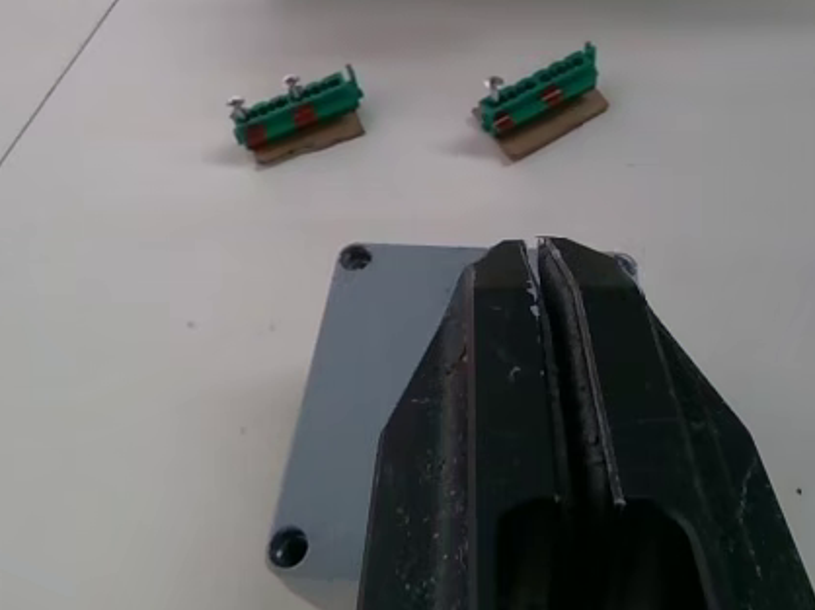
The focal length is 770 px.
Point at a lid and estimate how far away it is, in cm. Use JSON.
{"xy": [355, 390], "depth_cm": 16.2}
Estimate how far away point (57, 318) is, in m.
0.25
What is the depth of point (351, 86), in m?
0.28
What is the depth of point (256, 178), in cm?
27.6
